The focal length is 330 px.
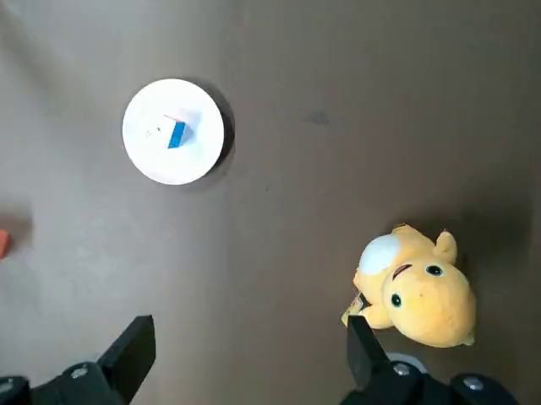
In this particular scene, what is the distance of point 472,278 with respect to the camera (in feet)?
1.982

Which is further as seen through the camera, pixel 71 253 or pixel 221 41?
pixel 71 253

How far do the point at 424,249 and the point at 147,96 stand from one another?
0.531 metres

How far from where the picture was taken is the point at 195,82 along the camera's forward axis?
1.921ft

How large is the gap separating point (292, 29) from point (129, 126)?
1.103ft

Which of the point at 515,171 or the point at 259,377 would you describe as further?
the point at 259,377

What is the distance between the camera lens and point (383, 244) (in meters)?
0.517

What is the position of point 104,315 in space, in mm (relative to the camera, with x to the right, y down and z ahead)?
(-339, 228, 660)

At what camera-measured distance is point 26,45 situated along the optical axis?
596mm

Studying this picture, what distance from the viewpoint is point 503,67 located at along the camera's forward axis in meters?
0.552

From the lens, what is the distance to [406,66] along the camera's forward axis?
56.1cm

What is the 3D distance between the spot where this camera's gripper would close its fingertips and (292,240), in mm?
462

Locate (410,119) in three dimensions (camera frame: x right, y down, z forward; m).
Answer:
(0.244, -0.149, 0.572)

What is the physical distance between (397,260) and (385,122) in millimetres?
247

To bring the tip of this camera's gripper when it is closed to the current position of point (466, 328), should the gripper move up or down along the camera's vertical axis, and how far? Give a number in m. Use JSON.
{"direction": "down", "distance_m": 0.095}

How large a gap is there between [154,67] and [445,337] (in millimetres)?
616

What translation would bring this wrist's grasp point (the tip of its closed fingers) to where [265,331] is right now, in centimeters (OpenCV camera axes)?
(-0.4, 19.7, 48.8)

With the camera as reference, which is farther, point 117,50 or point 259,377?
point 259,377

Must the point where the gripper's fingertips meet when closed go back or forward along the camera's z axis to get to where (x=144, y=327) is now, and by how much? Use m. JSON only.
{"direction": "back", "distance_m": 0.028}

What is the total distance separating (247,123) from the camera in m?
0.590

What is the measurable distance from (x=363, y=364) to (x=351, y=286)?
0.529 m

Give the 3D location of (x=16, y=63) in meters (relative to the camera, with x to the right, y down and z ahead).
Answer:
(-0.472, -0.260, 0.602)

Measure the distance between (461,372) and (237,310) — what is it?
0.453 metres

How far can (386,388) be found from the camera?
8.9cm

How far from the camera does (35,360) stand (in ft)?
2.240
